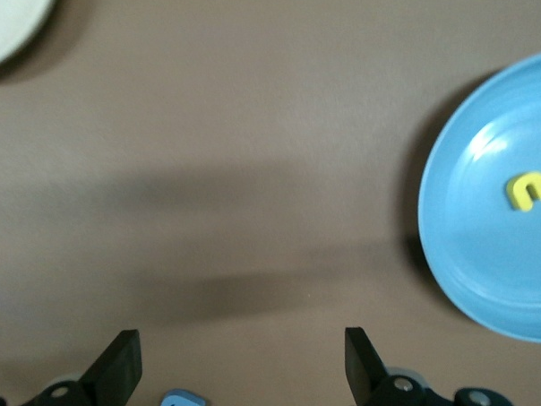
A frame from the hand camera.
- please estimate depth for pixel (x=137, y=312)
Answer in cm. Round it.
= 27
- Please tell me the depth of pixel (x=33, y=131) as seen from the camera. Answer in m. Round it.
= 0.25
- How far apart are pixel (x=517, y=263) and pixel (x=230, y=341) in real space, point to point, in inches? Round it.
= 9
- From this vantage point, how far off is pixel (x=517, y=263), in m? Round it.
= 0.26
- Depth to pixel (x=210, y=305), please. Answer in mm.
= 269
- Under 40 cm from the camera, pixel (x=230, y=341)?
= Yes
